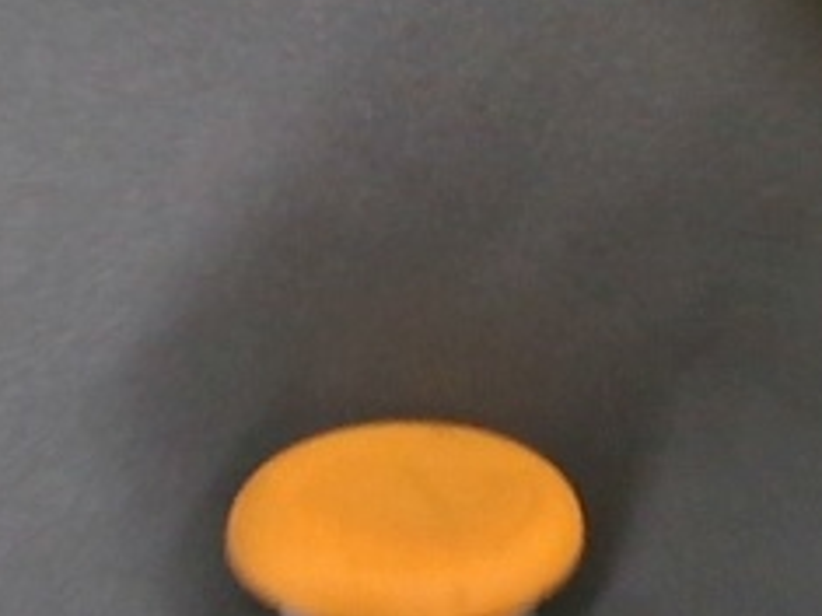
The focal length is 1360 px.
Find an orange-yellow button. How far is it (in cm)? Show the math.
Location: (383, 530)
Edge pixels: (229, 532), (582, 532)
Apparent span = 582 - 229 = 353 px
Actual span ~ 3.9 cm
Depth = focal length * actual span / apparent span = 1360 * 3.9 / 353 = 15.0 cm
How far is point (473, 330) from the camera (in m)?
0.164
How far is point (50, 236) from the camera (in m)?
0.160
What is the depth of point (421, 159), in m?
0.156
